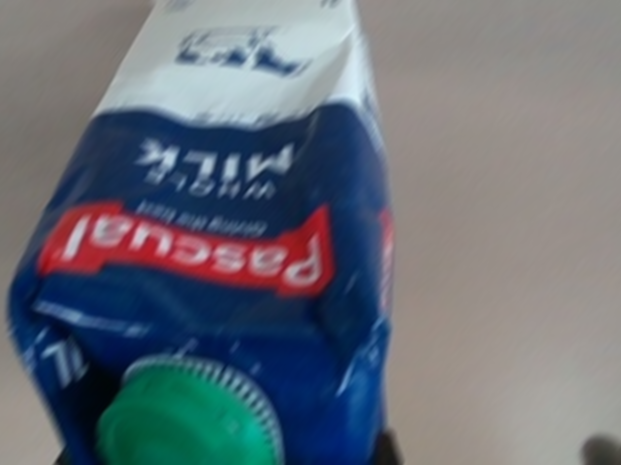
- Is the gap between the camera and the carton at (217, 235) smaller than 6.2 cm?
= No.
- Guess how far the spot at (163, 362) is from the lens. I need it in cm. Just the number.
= 12.2
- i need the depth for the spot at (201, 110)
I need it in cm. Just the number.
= 18.8
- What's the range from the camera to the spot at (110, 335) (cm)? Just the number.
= 12.2
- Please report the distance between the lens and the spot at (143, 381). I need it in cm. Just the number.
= 11.9
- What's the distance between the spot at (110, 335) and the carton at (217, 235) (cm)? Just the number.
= 3.0
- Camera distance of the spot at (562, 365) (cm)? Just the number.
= 50.6
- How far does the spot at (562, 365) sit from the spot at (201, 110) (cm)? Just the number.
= 39.5
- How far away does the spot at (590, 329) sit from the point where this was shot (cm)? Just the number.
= 49.2
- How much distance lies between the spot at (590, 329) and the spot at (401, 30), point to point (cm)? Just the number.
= 24.3
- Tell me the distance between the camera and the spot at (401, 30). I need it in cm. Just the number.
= 39.1
